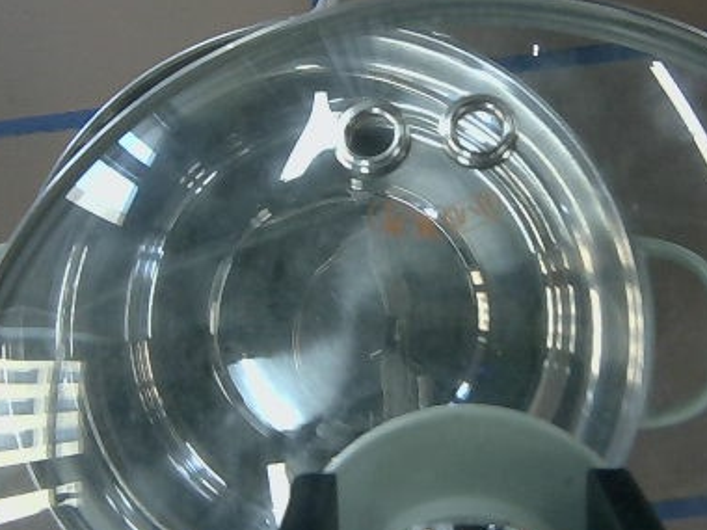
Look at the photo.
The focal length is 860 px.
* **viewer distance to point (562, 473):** 6.1 in.
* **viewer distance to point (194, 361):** 9.5 in.
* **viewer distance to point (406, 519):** 6.1 in.
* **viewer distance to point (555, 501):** 6.0 in.
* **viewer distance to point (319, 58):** 8.0 in.
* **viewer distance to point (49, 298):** 8.3 in.
